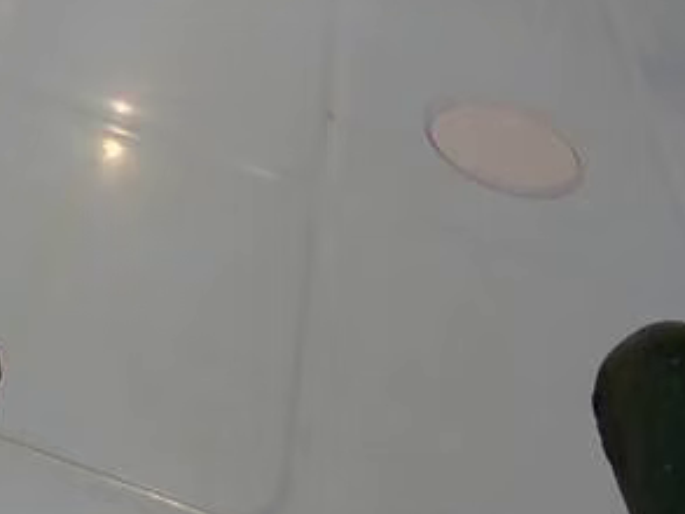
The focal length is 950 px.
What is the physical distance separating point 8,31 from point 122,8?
1.65 inches

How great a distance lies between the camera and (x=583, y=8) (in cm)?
39.6

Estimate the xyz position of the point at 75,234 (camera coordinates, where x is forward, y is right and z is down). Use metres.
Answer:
(0.218, -0.064, -0.006)

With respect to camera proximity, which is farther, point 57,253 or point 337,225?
point 337,225

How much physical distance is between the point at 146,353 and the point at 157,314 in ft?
0.04

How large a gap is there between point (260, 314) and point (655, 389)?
0.13m

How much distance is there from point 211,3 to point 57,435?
0.19 metres

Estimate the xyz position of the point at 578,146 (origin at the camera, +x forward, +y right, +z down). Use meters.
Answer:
(0.311, 0.072, -0.035)

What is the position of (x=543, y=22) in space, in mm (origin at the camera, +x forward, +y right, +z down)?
(376, 74, -89)

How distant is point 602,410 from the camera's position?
0.346 feet

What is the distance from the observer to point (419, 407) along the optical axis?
0.679ft

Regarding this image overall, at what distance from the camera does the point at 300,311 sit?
0.720 feet

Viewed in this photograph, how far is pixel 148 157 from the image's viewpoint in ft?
0.81

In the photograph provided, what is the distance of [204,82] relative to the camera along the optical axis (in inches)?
11.11

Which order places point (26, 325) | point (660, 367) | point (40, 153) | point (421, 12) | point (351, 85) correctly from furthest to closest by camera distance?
point (421, 12) → point (351, 85) → point (40, 153) → point (26, 325) → point (660, 367)

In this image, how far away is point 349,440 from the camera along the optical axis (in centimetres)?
19.5

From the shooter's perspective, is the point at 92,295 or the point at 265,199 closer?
the point at 92,295

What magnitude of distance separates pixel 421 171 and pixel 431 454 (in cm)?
10.2

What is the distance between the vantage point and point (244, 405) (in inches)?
7.64

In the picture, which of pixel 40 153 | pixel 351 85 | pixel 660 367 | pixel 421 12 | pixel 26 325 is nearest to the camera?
pixel 660 367

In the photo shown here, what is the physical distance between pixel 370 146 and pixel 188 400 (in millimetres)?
116

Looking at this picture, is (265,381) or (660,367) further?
(265,381)

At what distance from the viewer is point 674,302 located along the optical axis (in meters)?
0.26
